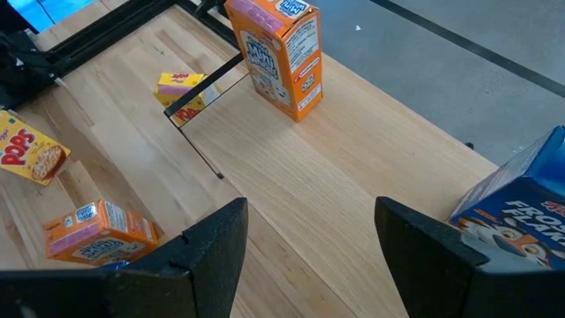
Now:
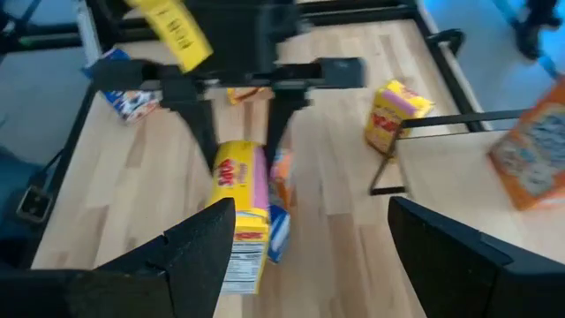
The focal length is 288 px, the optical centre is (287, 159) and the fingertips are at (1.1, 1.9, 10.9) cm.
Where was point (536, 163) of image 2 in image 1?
[272, 82]
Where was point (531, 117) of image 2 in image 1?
[244, 50]
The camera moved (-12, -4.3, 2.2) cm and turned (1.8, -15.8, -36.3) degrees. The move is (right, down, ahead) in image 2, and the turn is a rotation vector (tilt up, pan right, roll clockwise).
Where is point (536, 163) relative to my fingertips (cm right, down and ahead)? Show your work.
Match in image 1: (272, 82)
Lens distortion: small
With the camera's turn undone = (272, 82) rotated by (-1.8, 15.8, 36.3) degrees = (395, 119)
Disparity in x = 395 - 536 = -141 px
Pixels from centre = 395 - 287 = 108 px
Depth = (focal length · move right - pixels from centre · move ahead) / disparity = (288 · (-12) - 108 · 2.2) / (-141) = (-3456 - 237.6) / (-141) = -3693.6 / (-141) = 26.2 cm
Right of the camera ≈ 22.9 cm
Down from the camera ≈ 0.4 cm
From the fingertips = (right, down, depth) - fingertips = (22.9, 0.4, 26.2) - (1.1, 1.9, 10.9) = (21.8, -1.5, 15.3) cm
Would the fingertips close on that exact spot? no
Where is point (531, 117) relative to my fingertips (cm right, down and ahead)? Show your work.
Match in image 1: (244, 50)
Lens distortion: small
With the camera's turn undone = (244, 50) rotated by (-1.8, 15.8, 36.3) degrees = (390, 77)
Disparity in x = 390 - 531 = -141 px
Pixels from centre = 390 - 287 = 103 px
Depth = (focal length · move right - pixels from centre · move ahead) / disparity = (288 · (-12) - 103 · 2.2) / (-141) = (-3456 - 226.6) / (-141) = -3682.6 / (-141) = 26.1 cm
Right of the camera ≈ 22.3 cm
Down from the camera ≈ -3.8 cm
From the fingertips = (right, down, depth) - fingertips = (22.3, -3.8, 26.1) - (1.1, 1.9, 10.9) = (21.2, -5.7, 15.2) cm
Would the fingertips close on that exact spot? no
